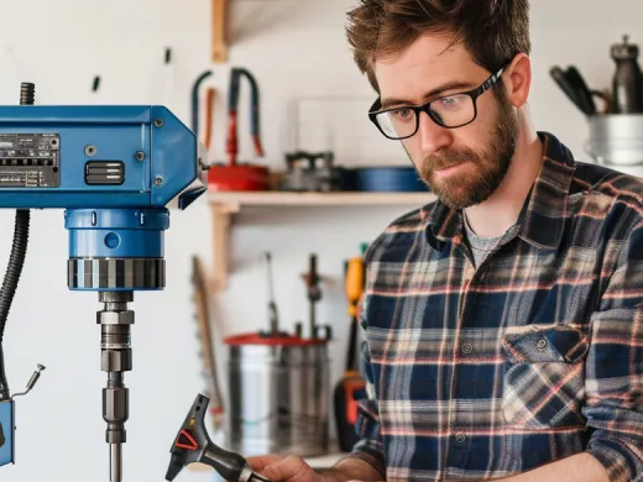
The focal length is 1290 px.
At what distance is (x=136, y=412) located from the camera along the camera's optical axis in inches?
135

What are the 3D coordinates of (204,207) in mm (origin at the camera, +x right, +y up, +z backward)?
(-312, 91, -3451)

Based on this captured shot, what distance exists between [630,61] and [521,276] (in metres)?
1.56

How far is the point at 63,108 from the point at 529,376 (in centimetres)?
75

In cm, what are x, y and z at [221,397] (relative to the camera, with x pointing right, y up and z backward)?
(-26, -41, -341)

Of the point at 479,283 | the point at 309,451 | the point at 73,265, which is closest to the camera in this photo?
the point at 73,265

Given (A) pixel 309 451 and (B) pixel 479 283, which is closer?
(B) pixel 479 283

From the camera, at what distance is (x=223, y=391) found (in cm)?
343

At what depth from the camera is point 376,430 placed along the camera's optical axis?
2.04 m

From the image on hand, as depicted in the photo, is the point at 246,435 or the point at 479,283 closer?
the point at 479,283

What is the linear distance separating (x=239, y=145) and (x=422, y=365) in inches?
64.6

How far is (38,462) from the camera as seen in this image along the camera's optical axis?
3.40 metres

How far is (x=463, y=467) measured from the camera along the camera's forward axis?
1876 mm

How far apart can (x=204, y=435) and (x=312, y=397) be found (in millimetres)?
1644

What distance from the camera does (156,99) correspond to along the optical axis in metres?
3.44

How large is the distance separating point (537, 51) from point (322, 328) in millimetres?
942

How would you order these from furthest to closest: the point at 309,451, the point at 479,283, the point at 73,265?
the point at 309,451
the point at 479,283
the point at 73,265

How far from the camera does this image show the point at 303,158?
10.8 ft

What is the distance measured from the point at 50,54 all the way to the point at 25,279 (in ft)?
1.98

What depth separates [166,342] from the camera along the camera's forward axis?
11.3 ft

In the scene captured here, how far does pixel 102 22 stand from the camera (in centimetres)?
341

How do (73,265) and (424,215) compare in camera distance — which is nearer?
(73,265)

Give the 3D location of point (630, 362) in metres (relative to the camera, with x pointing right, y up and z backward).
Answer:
(0.40, -0.16, -1.71)
